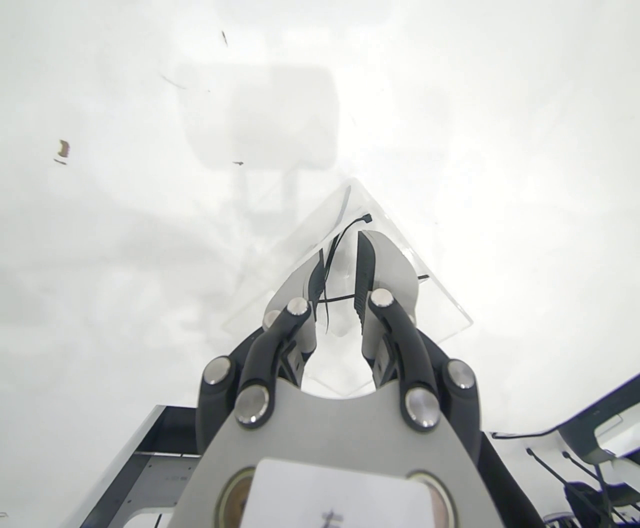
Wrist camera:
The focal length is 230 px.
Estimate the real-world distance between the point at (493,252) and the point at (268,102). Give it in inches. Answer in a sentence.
As the crow flies, the point at (493,252) to the point at (268,102) is 6.4 in.

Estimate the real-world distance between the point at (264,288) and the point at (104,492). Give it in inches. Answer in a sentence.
As the crow flies, the point at (264,288) to the point at (104,492) is 18.5 in.

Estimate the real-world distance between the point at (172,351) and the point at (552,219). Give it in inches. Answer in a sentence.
As the crow flies, the point at (172,351) to the point at (552,219) is 11.3 in.

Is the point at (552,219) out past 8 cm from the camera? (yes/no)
Yes.

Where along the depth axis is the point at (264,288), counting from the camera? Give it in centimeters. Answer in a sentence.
The point at (264,288) lies at roughly 15.2 cm from the camera.

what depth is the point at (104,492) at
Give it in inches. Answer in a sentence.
The distance between the lens and the point at (104,492) is 12.5 in.

